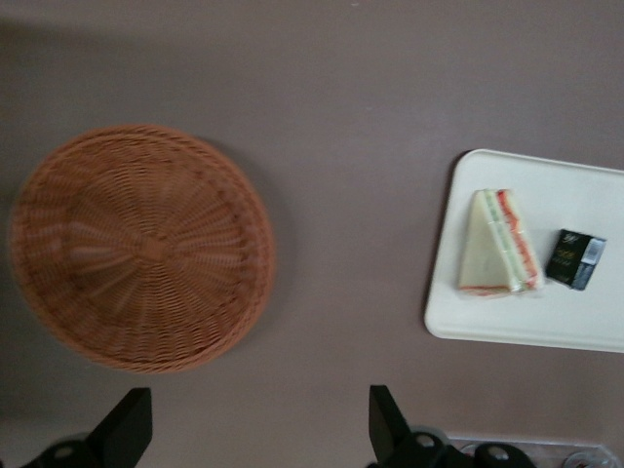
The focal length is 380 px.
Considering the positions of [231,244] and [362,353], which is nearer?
[231,244]

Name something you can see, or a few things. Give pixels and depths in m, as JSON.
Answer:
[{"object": "sandwich", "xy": [497, 244], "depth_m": 0.466}, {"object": "small black packet", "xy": [576, 257], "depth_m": 0.497}, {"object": "cream tray", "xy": [584, 317], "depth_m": 0.562}, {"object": "round reddish-brown basket", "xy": [136, 244], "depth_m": 0.461}]

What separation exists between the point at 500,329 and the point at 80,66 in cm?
64.8

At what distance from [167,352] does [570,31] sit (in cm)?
65.0

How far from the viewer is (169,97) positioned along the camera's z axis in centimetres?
45.0

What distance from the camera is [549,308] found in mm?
554

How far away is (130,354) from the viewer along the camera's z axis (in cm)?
46.2

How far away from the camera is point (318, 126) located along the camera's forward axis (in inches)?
18.62

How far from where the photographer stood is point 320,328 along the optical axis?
1.724ft

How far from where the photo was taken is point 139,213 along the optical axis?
45.5 centimetres

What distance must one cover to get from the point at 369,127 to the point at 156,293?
0.342 metres

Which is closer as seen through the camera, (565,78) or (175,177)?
(175,177)

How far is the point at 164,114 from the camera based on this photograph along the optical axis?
1.485ft

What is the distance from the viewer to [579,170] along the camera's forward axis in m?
0.516

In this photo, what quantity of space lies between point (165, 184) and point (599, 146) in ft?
1.881

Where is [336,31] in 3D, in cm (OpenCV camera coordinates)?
(2.7, -25.0, 45.3)

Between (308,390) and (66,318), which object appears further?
(308,390)

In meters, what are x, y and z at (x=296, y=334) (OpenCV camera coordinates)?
(-0.025, 0.133, 0.524)
